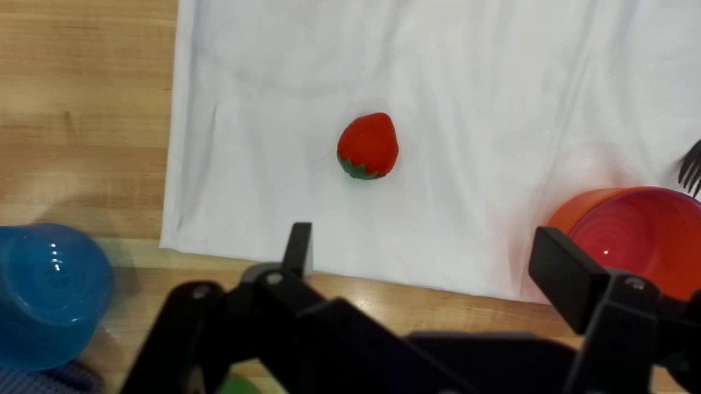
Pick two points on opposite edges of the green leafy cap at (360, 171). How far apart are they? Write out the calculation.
Physical size ≈ 3.0 cm
Edge pixels: (339, 162), (376, 178)
Apparent size = sqrt((376 - 339)^2 + (178 - 162)^2) = 40 px
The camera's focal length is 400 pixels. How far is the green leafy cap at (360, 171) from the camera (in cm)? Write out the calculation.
Distance = focal length * physical size / apparent size = 400 * 3.0 / 40 = 30.0 cm
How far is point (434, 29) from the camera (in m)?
0.30
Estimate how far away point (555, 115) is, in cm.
31.5
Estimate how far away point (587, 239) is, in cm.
33.7
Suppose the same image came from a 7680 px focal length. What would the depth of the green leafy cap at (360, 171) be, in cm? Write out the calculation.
Distance = focal length * physical size / apparent size = 7680 * 3.0 / 40 = 576.0 cm
